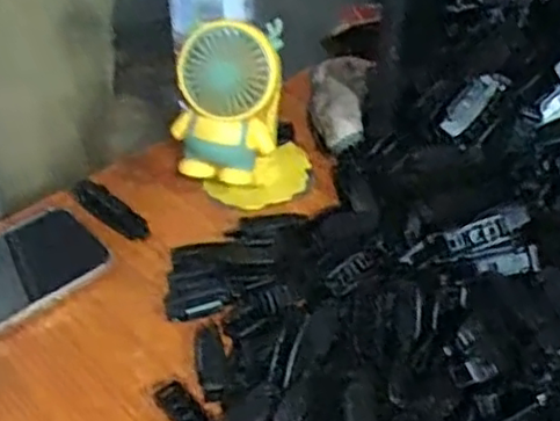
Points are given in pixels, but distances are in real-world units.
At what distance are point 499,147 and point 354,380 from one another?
18.1cm

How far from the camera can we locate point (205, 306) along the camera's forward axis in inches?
19.96

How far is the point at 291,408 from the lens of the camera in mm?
442

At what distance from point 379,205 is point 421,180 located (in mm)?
33

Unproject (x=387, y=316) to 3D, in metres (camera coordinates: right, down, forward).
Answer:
(0.065, 0.064, 0.465)

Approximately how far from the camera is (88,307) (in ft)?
1.717

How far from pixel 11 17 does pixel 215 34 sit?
347 millimetres

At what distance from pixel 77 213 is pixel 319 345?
0.732 feet

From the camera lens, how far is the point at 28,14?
76.3cm

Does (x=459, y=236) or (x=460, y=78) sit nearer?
(x=459, y=236)

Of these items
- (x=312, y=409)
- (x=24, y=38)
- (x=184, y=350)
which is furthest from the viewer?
(x=24, y=38)

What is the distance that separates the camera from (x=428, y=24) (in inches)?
22.15

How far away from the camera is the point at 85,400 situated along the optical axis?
467mm

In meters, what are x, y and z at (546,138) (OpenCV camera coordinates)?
(0.171, -0.046, 0.489)

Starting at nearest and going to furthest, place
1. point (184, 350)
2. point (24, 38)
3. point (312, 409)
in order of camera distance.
point (312, 409)
point (184, 350)
point (24, 38)

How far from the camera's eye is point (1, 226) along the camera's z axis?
57.5 centimetres

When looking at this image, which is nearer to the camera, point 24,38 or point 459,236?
point 459,236

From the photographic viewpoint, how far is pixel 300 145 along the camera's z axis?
0.660 meters

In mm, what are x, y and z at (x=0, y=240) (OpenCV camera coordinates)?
(-204, 22, 566)

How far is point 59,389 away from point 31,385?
1.9 centimetres

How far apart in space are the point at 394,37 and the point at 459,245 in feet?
0.639

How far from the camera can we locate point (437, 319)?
443 mm

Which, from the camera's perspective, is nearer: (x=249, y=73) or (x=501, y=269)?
(x=501, y=269)
